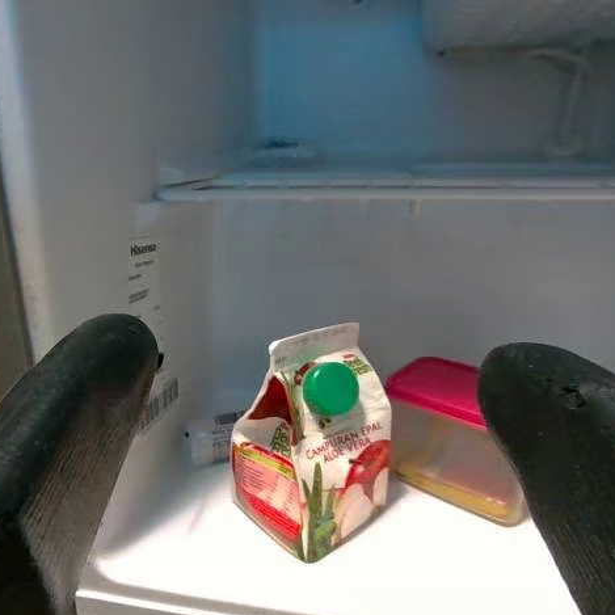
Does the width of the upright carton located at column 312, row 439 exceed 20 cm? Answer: no
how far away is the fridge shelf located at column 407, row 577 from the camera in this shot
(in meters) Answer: 0.270 m
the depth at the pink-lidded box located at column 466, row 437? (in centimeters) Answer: 29.8 cm
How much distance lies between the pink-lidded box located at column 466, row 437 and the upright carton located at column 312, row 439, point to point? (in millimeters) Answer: 91 mm
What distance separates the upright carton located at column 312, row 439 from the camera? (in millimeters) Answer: 277 mm
